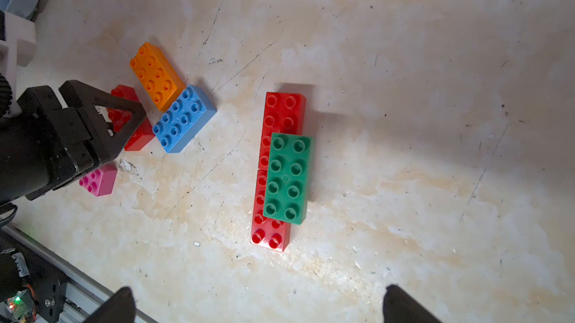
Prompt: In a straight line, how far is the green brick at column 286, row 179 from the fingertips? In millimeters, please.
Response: That's about 115 millimeters.

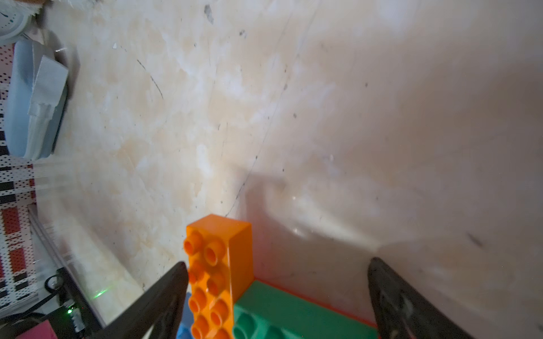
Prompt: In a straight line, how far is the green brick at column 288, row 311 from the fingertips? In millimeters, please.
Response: That's about 21 millimeters.

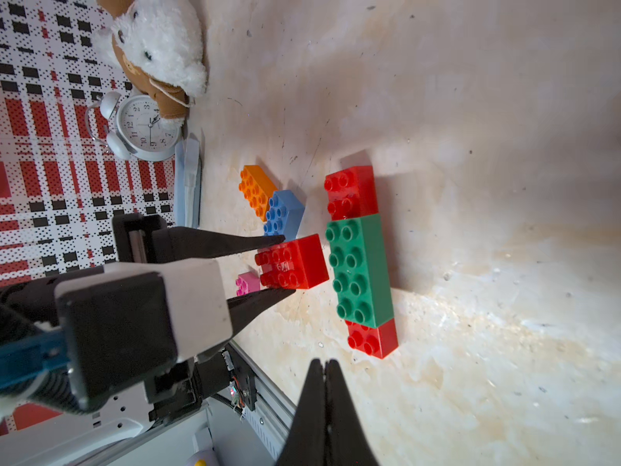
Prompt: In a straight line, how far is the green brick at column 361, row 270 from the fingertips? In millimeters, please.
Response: That's about 76 millimeters.

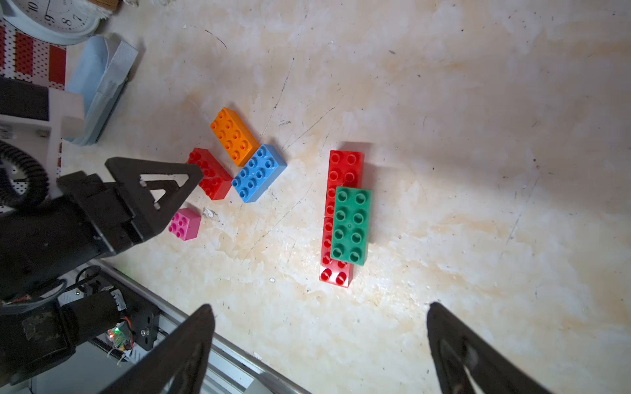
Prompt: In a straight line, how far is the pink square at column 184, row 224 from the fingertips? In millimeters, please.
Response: That's about 277 millimeters.

